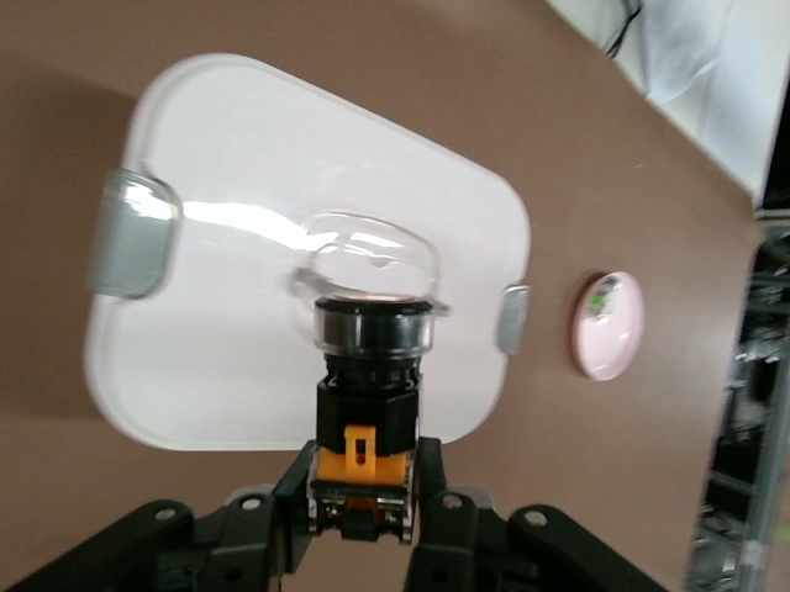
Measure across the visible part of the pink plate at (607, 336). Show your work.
Physical size ≈ 18.1 cm
Edges: (608, 275), (608, 379)
Apparent size = 379 − 275 = 104 px
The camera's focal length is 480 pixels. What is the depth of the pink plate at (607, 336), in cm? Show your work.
Distance from the camera = focal length × physical size ÷ apparent size = 480 × 18.1 ÷ 104 = 83.5 cm
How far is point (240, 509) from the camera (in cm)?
11.5
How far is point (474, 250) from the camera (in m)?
0.399
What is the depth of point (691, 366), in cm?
103.9
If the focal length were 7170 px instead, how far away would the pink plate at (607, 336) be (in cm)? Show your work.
Distance from the camera = focal length × physical size ÷ apparent size = 7170 × 18.1 ÷ 104 = 1247.9 cm
